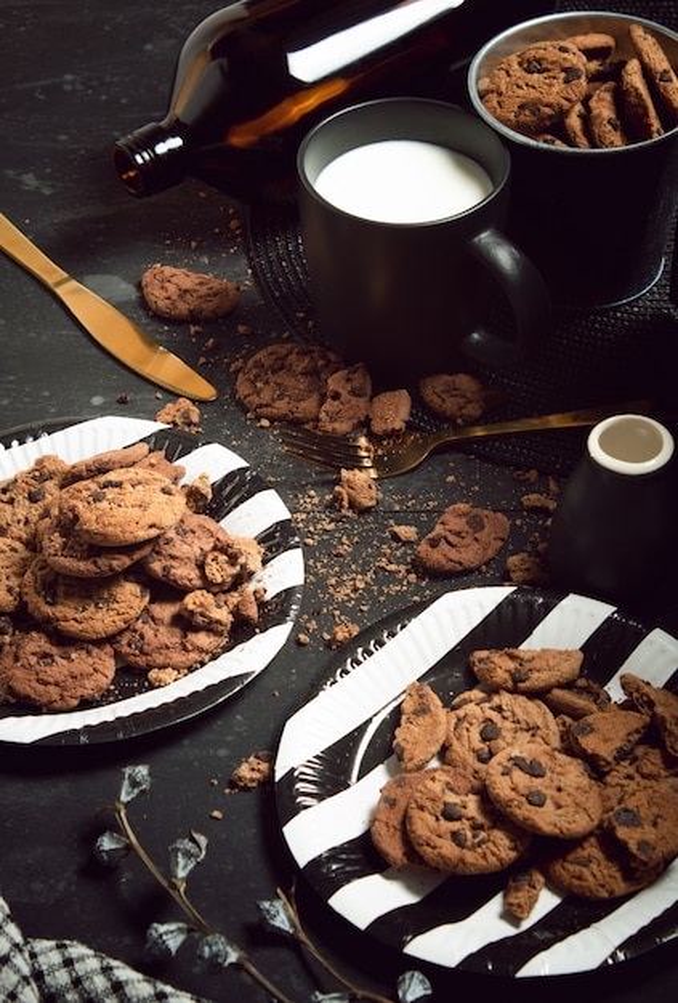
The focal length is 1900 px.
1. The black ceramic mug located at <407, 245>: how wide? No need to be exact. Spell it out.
Nine centimetres
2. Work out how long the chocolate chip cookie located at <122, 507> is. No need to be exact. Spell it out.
Five centimetres
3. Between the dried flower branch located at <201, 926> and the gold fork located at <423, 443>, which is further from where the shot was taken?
The gold fork
